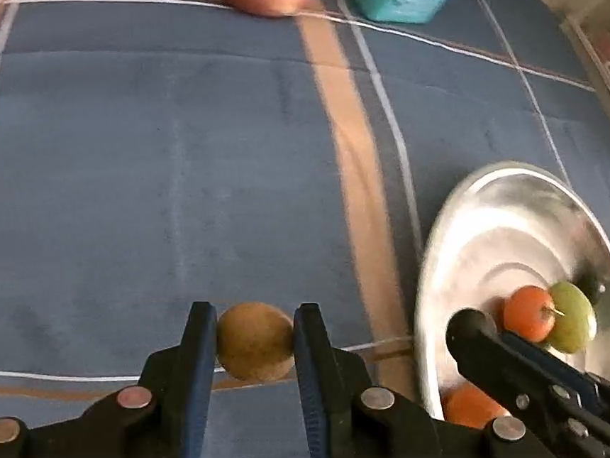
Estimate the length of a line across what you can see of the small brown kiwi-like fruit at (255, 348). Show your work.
Real size ≈ 2.3 cm
Edges: (255, 302), (255, 383)
Size in pixels = 383 − 302 = 81 px
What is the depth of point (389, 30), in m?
0.300
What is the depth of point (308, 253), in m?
0.209
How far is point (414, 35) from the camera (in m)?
0.308
